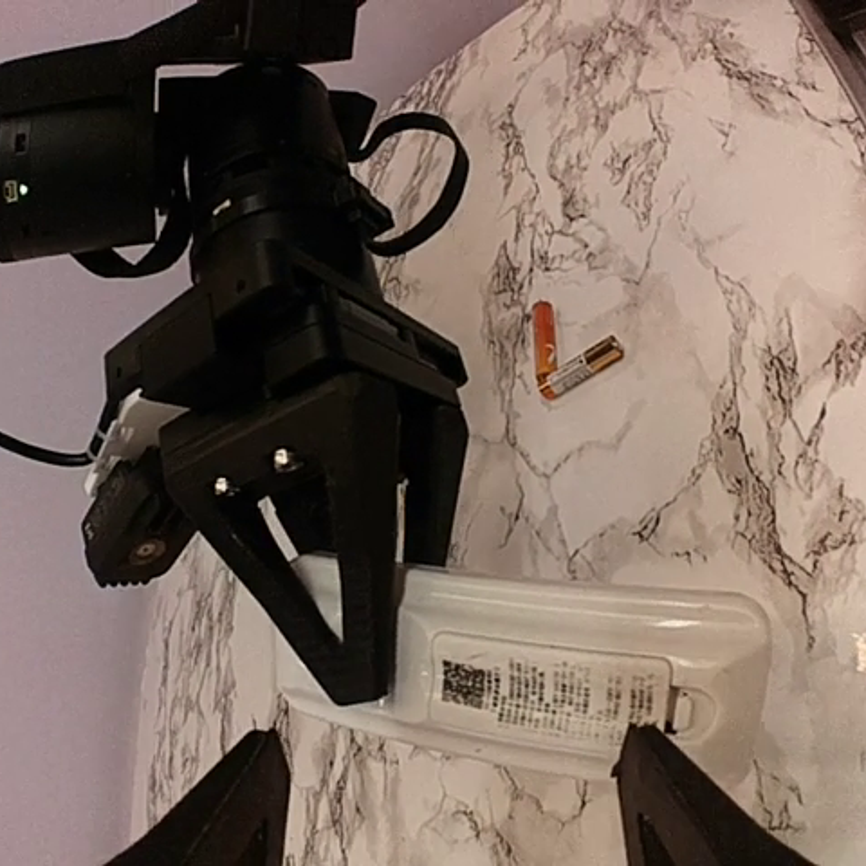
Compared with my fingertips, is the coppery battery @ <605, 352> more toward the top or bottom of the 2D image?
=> top
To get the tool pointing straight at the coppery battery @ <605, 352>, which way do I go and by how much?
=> right: 0.068 meters; up: 0.018 meters
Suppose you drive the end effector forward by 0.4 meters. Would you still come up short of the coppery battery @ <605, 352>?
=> nope
